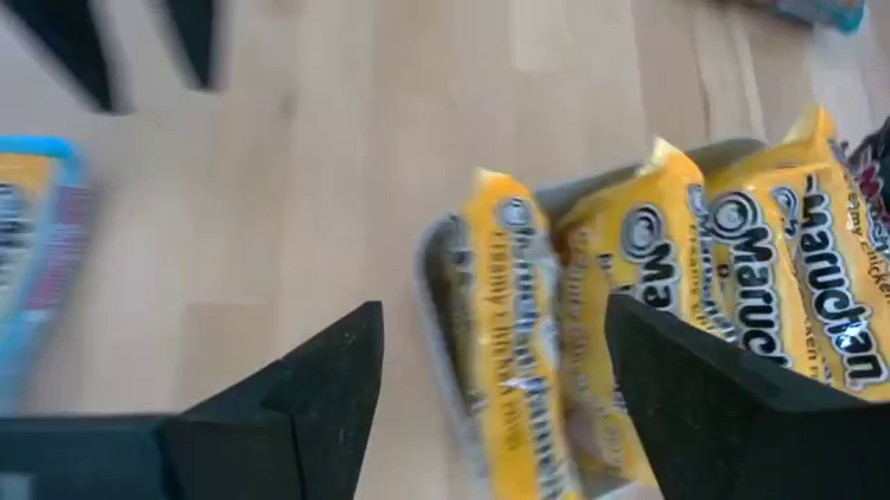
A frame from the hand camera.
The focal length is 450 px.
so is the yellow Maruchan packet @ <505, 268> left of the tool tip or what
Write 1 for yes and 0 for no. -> 0
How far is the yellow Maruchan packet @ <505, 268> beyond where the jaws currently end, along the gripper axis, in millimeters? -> approx. 58mm
